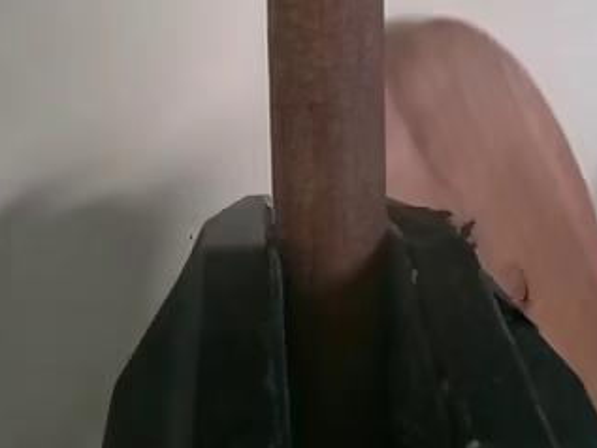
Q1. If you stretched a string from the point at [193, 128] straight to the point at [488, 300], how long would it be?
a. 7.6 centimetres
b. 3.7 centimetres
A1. a

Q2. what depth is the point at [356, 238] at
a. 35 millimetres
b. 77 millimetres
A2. b

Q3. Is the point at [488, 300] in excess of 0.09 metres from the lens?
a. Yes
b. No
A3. b

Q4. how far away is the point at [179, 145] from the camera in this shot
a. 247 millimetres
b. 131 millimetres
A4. b

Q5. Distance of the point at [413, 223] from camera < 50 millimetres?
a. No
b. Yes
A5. a

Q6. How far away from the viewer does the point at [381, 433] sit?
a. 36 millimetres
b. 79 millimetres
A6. b

